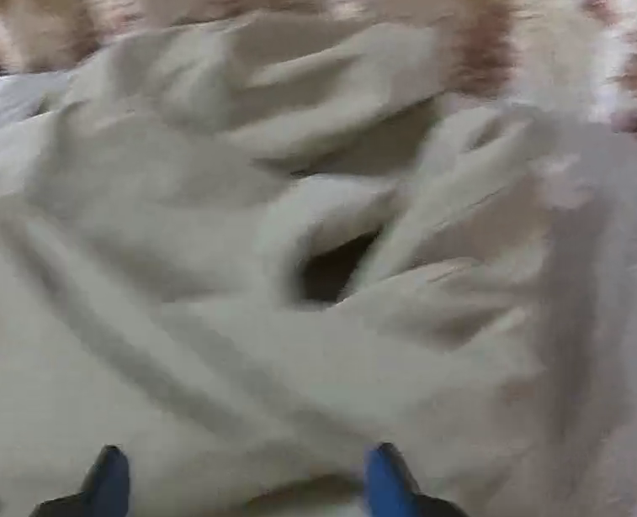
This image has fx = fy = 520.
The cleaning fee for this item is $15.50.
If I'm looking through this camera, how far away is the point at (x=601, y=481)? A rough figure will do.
18 centimetres

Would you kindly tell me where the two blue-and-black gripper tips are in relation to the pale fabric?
The gripper tips are in front of the pale fabric, at the bottom edge of the view.

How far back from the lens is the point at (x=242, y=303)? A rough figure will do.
20 centimetres

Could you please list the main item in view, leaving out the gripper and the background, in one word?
Fabric

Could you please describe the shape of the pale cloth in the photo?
It is an irregular, crumpled shape with many soft folds.

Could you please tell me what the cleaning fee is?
The cleaning fee is $15.50.

